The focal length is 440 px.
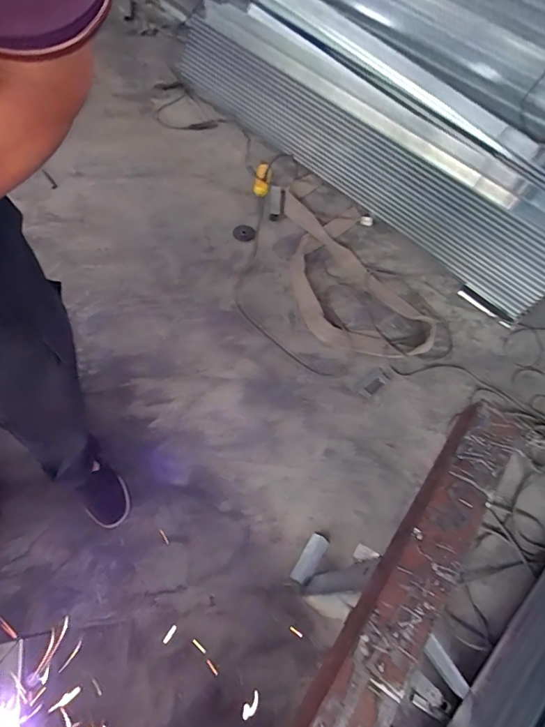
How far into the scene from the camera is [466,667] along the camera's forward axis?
1.066 meters

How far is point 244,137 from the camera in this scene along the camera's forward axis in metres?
1.963

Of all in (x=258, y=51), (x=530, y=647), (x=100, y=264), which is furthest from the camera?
(x=258, y=51)

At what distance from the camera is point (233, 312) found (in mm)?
1533

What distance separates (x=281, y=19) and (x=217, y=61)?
47.6cm

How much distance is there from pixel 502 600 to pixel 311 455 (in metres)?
0.615

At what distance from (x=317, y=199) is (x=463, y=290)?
28.60 inches

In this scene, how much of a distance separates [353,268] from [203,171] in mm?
809

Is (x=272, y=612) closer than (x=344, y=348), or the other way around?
(x=272, y=612)

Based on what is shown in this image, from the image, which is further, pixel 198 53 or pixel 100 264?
pixel 198 53

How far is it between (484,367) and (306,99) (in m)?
1.220

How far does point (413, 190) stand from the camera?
1.571m

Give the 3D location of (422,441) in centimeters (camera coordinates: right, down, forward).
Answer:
(46.9, 24.5, 137.7)

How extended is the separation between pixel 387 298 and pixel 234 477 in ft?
2.861

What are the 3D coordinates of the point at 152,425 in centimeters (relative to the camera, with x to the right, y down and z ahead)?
(-35.3, 18.1, 129.5)

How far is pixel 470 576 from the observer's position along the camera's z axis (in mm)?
1191

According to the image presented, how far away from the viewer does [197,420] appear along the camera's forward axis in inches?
52.11

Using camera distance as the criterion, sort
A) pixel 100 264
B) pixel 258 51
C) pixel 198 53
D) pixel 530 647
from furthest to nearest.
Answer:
1. pixel 198 53
2. pixel 258 51
3. pixel 100 264
4. pixel 530 647

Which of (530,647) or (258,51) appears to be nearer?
(530,647)

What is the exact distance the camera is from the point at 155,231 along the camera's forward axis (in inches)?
63.78

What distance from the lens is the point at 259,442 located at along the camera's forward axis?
51.38 inches

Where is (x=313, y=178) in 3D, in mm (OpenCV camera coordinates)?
(172, -777, 1858)

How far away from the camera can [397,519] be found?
4.056 ft
